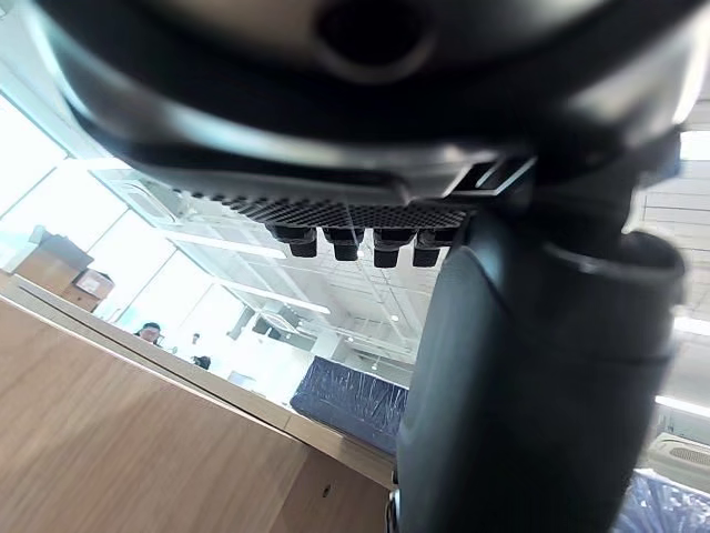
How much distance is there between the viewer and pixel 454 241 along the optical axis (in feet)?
0.225

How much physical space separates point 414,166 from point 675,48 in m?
0.032

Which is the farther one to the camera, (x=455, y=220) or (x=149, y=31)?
(x=455, y=220)

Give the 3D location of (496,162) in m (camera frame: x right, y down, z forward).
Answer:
(0.020, -0.019, 0.051)

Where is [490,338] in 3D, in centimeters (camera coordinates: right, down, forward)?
(2.0, 0.9, 5.3)

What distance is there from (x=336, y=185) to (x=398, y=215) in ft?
0.067

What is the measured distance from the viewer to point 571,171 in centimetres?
5.0

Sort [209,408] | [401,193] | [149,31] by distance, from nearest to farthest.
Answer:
[149,31] < [401,193] < [209,408]

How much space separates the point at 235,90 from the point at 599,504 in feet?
0.253

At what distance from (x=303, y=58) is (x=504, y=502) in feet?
0.232

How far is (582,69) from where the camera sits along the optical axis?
39 mm

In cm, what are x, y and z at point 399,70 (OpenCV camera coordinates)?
(0.4, -2.7, 4.3)

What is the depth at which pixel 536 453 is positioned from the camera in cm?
5.0

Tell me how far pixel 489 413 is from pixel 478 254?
2.6cm

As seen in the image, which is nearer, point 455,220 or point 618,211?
point 618,211

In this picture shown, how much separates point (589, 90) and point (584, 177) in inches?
0.50

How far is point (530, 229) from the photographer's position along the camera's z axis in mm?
52

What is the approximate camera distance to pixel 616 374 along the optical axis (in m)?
0.046

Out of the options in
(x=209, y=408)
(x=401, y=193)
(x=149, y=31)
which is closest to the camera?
(x=149, y=31)

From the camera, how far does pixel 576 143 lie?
0.152ft

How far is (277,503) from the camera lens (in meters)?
0.245

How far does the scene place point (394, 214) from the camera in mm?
75
